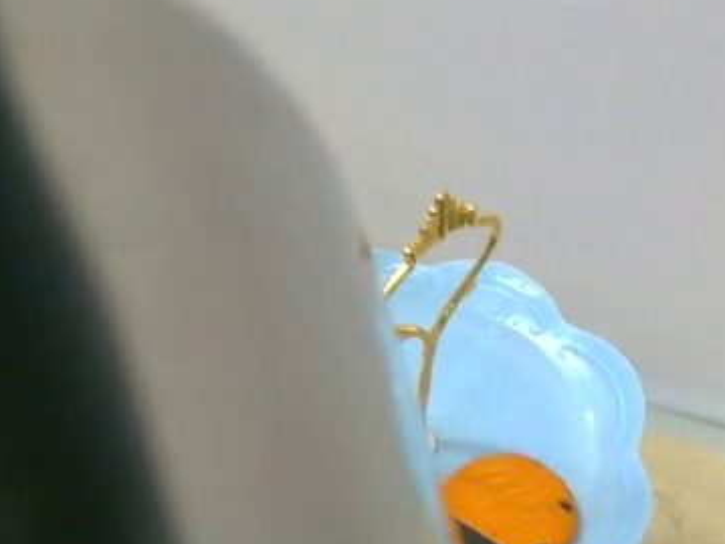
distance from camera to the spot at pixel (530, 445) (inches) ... 11.9
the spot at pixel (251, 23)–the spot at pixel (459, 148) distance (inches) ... 5.2
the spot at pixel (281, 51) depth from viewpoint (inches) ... 19.4
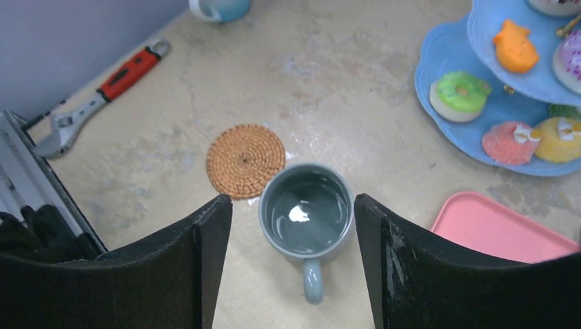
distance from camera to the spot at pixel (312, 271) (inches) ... 11.1
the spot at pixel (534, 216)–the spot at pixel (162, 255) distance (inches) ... 16.3
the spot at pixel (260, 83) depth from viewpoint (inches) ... 17.6
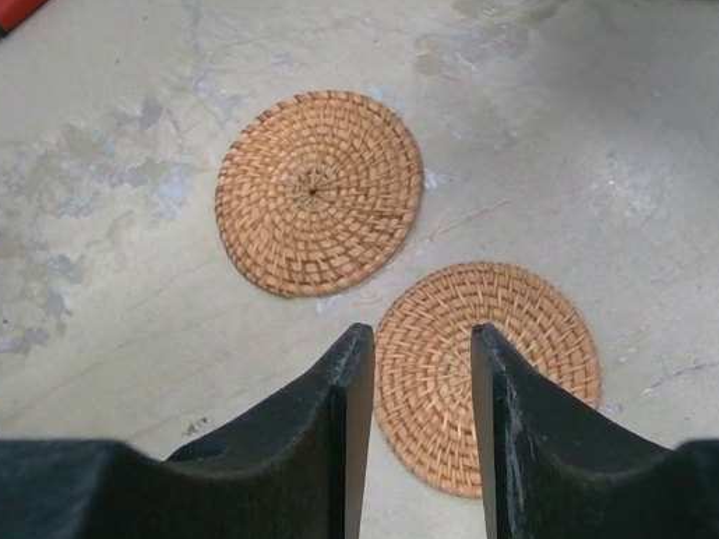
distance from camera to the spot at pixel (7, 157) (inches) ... 14.9
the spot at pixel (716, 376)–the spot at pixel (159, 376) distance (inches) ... 10.0
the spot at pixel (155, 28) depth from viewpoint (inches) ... 14.5
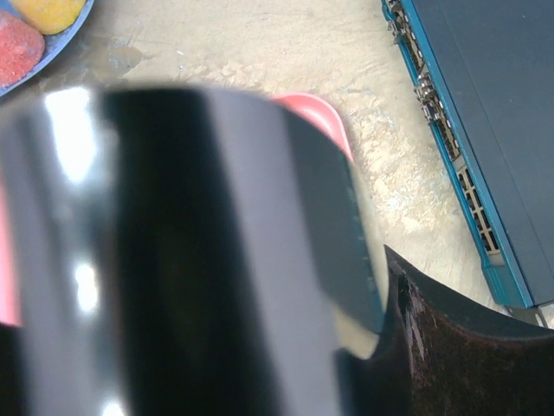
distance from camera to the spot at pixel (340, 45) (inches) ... 11.3
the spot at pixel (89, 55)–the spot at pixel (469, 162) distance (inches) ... 11.7
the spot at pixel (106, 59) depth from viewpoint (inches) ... 12.3
